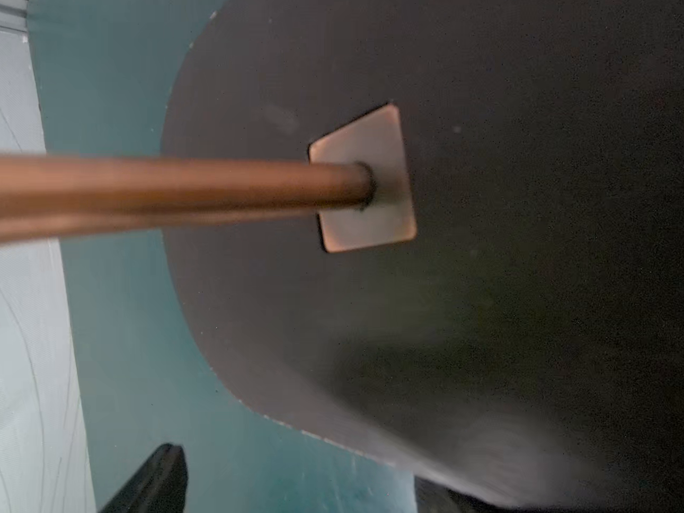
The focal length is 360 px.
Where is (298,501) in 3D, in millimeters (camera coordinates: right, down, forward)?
(-19, 94, 144)

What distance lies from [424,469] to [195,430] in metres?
0.167

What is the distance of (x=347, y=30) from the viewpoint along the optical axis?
0.081 metres

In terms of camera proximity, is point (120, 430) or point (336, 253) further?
point (120, 430)

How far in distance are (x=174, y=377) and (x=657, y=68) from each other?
0.777 ft

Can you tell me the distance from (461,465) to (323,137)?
0.236 feet

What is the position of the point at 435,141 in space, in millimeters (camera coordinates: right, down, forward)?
(17, -20, 71)

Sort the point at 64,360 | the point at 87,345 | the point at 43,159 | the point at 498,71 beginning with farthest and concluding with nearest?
the point at 64,360
the point at 87,345
the point at 498,71
the point at 43,159

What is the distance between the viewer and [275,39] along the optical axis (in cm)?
9.5

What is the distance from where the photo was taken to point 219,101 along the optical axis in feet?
0.375

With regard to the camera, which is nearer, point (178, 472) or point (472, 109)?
point (472, 109)

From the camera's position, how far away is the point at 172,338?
0.678 ft

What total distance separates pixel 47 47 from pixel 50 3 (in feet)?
0.130

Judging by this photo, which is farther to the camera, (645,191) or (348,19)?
(348,19)

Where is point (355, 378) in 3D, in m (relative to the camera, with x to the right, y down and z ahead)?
(0.003, 0.028, 0.089)

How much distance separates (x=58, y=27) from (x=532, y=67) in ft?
1.386

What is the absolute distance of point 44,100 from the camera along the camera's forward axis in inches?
14.50

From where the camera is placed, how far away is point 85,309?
0.343 meters

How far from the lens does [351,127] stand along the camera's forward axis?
0.081m

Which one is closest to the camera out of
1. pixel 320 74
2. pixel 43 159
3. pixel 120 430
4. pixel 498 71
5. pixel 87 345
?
pixel 43 159

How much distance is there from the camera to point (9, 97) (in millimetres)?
375

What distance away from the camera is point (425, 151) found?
7.2 centimetres

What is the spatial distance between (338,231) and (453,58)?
3.9 cm
